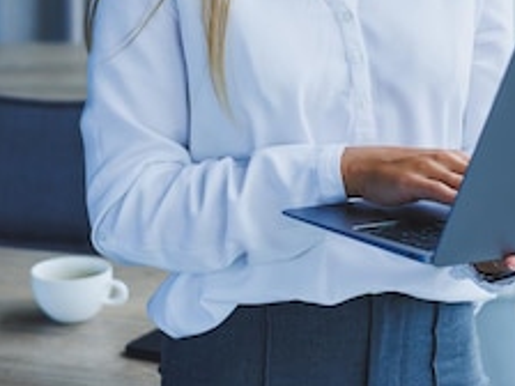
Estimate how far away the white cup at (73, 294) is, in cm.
190.3
